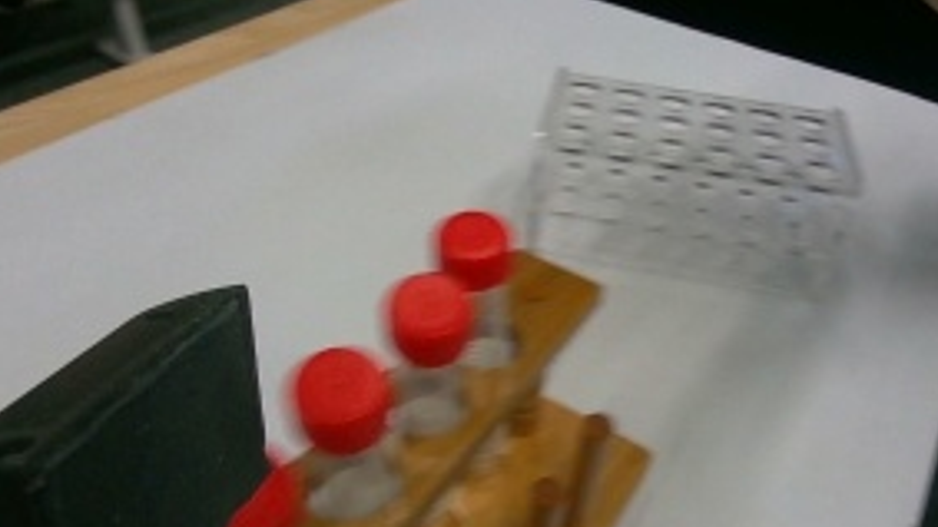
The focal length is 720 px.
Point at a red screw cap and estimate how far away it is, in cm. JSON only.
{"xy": [429, 303], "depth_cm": 16.6}
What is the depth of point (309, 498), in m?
0.175
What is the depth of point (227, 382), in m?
0.079
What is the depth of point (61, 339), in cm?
32.1
